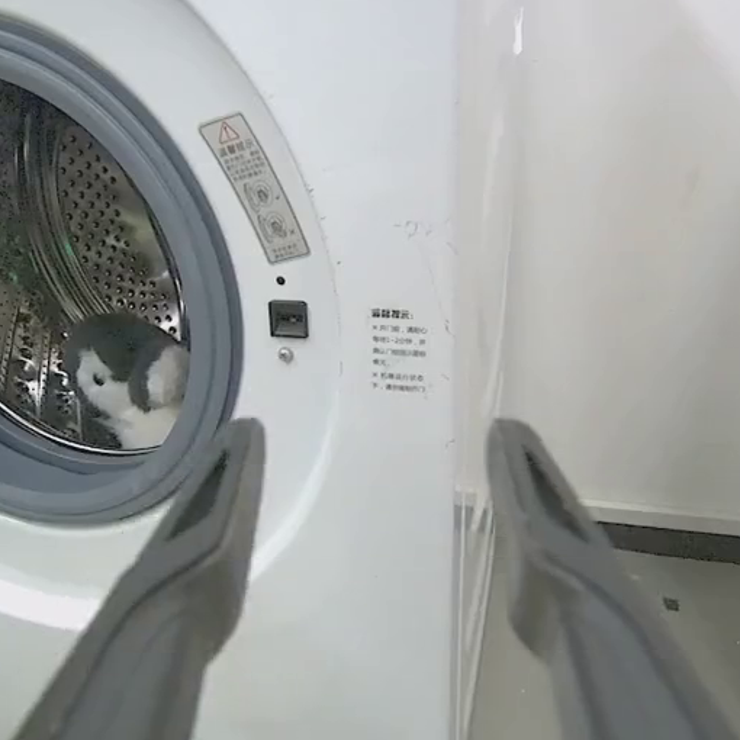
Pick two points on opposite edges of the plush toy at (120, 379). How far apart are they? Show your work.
Physical size ≈ 10.2 cm
Opposite edges: (100, 425), (147, 322)
Size in pixels = √((147 − 100)² + (425 − 322)²) = 113 px
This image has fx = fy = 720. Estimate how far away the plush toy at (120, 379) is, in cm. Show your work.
Distance = focal length × physical size / size in pixels = 720 × 10.2 / 113 = 65.0 cm
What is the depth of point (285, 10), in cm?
32.7
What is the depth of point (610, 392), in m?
0.886
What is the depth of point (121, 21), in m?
0.367
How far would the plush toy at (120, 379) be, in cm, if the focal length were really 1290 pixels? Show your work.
Distance = focal length × physical size / size in pixels = 1290 × 10.2 / 113 = 116.4 cm
